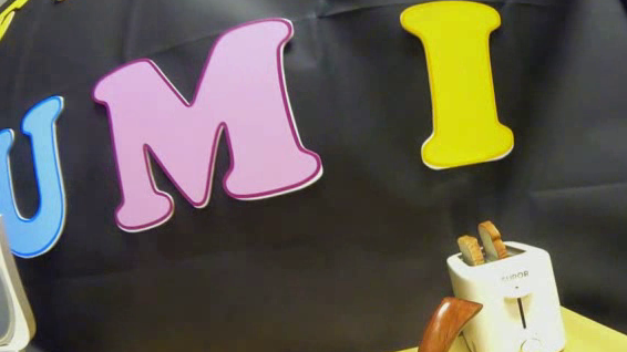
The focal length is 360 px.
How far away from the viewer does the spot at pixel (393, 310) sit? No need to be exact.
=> 552 millimeters
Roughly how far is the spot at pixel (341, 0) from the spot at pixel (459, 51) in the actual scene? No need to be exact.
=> 217 millimeters
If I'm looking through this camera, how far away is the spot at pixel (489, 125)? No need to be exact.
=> 504 millimeters
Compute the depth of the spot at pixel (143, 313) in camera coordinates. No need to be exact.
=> 572 millimeters
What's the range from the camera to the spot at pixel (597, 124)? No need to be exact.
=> 448 millimeters
